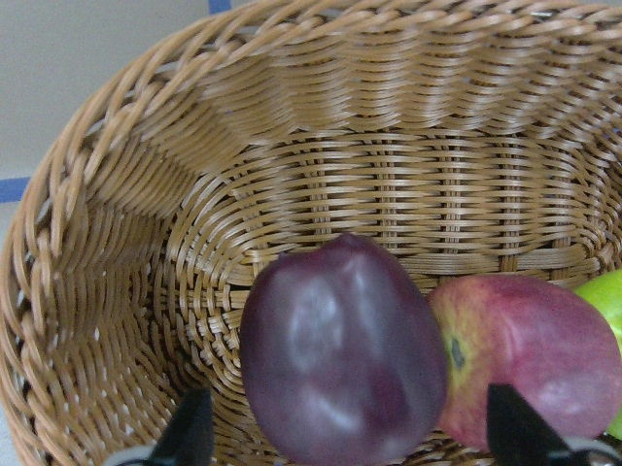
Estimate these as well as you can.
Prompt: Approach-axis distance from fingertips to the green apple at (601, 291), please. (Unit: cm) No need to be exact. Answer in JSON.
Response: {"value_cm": 6}

